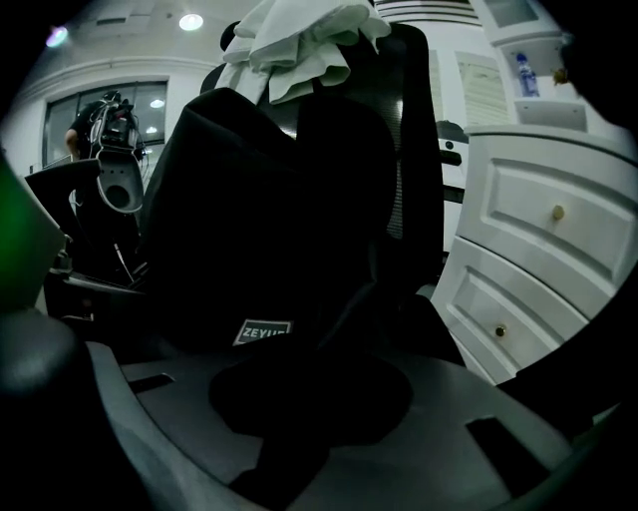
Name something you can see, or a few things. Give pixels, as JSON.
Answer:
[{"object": "bag", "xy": [249, 230]}]

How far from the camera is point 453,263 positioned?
10.83 inches
